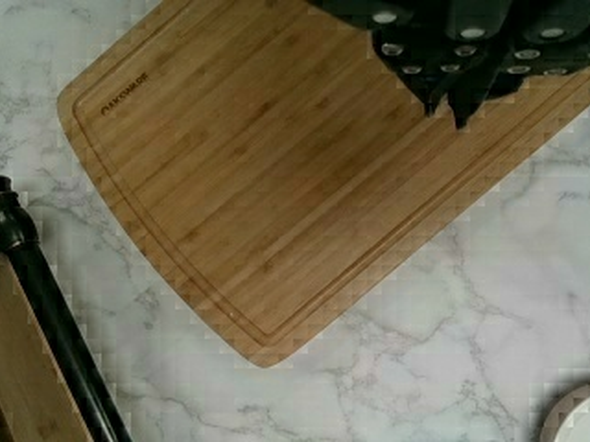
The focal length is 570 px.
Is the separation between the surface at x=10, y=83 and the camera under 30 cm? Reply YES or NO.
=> NO.
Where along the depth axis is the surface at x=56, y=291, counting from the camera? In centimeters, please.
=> 42.1 cm or so.
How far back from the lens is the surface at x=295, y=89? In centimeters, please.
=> 45.7 cm or so.
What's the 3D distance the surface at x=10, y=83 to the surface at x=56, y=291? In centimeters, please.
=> About 21.0 cm.
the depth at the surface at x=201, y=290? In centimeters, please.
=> Looks like 46.5 cm.
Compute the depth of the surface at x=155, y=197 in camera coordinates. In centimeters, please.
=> It's roughly 47.3 cm from the lens.
